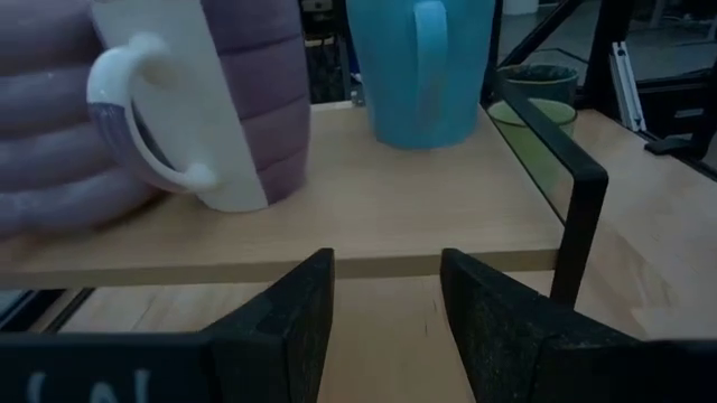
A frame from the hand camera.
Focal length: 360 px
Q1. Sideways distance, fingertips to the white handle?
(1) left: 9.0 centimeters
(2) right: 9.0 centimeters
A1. (1) left: 9.0 centimeters

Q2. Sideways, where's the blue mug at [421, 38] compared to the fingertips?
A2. Right: 1.9 centimeters.

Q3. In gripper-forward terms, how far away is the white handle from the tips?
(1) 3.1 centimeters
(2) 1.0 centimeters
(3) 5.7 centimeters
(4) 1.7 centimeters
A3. (1) 3.1 centimeters

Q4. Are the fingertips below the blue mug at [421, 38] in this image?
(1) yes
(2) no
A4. (1) yes

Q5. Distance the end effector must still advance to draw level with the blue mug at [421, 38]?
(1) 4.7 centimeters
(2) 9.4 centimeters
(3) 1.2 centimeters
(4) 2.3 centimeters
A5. (2) 9.4 centimeters

